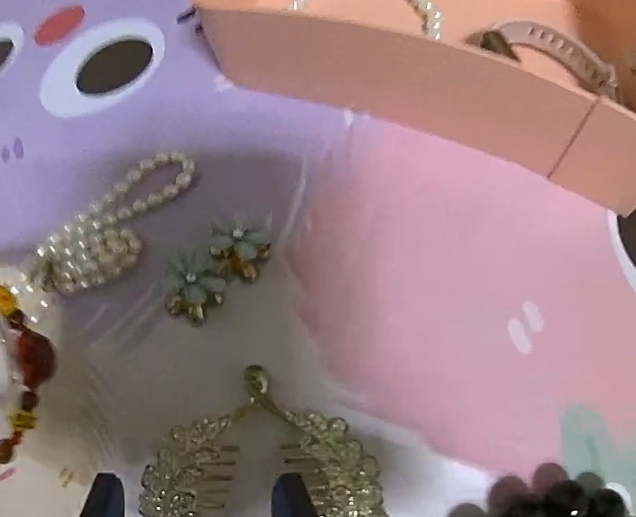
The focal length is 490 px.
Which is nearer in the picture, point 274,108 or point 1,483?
point 1,483

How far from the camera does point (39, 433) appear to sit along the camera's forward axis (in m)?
0.138

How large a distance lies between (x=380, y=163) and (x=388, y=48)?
43mm

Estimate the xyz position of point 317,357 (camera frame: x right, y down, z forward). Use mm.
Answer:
(0, 30, 145)

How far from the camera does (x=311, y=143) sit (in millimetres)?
175

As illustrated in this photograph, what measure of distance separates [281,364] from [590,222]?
12.6cm

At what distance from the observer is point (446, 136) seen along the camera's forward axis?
0.172 meters

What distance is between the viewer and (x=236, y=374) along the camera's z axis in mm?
144

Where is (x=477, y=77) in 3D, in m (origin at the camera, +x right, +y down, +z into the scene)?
(0.052, -0.058, 0.139)

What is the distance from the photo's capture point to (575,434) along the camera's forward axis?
133mm

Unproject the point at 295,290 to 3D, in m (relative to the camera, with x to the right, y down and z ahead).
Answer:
(-0.007, 0.010, 0.154)

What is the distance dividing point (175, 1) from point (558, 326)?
223 mm

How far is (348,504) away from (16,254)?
15.7 centimetres

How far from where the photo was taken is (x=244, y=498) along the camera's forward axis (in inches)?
5.08

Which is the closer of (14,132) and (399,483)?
(399,483)

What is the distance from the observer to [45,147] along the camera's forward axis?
7.35 inches

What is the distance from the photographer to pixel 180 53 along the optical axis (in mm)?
201

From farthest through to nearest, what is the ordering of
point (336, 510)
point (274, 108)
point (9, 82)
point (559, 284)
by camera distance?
point (9, 82)
point (274, 108)
point (559, 284)
point (336, 510)

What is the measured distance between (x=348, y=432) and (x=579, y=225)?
0.113 metres

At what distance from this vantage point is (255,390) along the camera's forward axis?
0.142 metres

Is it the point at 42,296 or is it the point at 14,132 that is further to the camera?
the point at 14,132

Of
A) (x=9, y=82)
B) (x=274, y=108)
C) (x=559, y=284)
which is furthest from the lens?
(x=9, y=82)

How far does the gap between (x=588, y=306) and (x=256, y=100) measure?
0.143m
